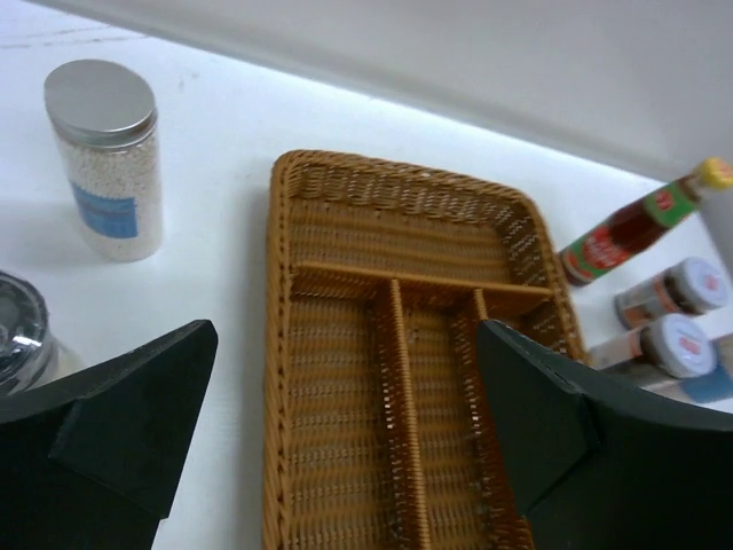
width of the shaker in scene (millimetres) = 59
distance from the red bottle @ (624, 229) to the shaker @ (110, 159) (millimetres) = 474
